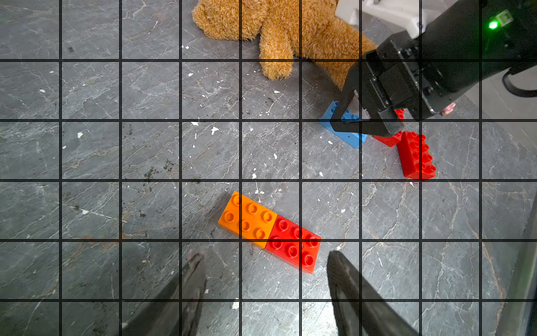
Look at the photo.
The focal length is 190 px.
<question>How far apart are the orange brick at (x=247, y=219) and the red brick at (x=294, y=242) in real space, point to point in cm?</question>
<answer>5</answer>
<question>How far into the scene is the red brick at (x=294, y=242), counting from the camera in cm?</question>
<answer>18</answer>
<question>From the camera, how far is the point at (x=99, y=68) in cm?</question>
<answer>23</answer>
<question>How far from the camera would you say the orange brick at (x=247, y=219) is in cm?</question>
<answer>18</answer>
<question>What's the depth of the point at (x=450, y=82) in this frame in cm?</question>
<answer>14</answer>
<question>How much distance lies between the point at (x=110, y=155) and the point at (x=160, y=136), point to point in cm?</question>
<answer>5</answer>
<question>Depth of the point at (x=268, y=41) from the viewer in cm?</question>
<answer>27</answer>
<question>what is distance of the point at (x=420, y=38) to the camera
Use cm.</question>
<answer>15</answer>
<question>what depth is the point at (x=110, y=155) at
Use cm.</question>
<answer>19</answer>
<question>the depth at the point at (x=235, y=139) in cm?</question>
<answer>23</answer>
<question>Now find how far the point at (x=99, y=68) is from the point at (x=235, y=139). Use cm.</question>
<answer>19</answer>
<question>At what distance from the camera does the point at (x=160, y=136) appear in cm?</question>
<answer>21</answer>
